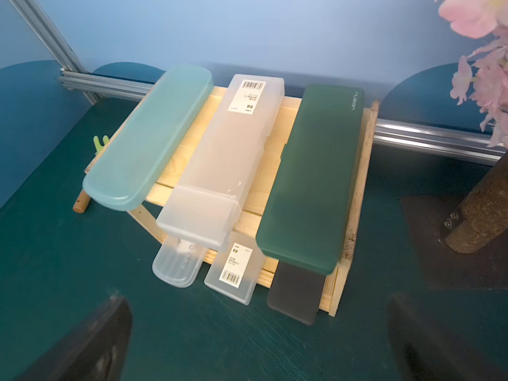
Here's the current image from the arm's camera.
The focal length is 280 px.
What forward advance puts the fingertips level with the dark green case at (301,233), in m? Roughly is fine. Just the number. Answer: 0.13
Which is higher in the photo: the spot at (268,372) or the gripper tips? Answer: the gripper tips
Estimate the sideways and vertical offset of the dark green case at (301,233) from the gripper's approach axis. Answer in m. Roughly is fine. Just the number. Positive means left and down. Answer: -0.04, +0.08
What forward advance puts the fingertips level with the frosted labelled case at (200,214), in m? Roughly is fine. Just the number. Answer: 0.15
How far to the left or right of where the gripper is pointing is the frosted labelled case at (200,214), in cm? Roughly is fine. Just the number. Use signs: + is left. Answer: +5
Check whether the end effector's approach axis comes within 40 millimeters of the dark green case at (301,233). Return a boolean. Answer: false
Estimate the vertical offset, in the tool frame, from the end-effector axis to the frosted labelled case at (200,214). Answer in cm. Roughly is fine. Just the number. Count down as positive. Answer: +8
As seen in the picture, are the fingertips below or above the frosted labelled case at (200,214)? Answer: below
